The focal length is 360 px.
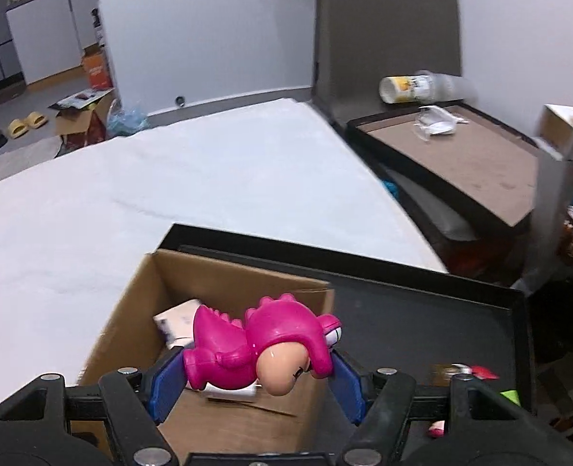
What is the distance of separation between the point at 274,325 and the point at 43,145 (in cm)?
183.9

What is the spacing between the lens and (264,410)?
0.901ft

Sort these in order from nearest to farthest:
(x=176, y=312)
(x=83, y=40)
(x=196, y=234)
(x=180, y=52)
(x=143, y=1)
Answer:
(x=176, y=312) < (x=196, y=234) < (x=143, y=1) < (x=180, y=52) < (x=83, y=40)

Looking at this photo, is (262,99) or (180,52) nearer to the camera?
(180,52)

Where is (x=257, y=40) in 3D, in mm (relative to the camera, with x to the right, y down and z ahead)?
(-113, -864, 1429)

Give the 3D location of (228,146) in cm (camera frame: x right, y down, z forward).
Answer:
(-9.3, -14.4, 57.2)

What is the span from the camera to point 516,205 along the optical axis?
0.52 m

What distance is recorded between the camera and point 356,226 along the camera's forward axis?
0.45 m

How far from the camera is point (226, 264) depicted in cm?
27.2

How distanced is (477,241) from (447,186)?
9.3cm

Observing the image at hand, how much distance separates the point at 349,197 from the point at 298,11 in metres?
1.31

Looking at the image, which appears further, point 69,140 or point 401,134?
point 69,140

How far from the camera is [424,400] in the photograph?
8.4 centimetres

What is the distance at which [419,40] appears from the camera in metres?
0.74

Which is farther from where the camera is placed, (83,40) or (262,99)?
(83,40)

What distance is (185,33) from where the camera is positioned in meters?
1.29

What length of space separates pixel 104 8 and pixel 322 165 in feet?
4.01

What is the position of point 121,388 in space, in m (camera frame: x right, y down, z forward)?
(-0.041, 0.039, 0.077)

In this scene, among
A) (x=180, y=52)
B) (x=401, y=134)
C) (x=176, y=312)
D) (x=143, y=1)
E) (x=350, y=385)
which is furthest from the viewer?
(x=180, y=52)

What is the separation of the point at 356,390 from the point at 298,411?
0.667ft

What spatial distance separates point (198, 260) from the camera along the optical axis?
27.4cm

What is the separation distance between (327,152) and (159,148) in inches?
11.06

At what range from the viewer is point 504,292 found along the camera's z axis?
33.9 centimetres
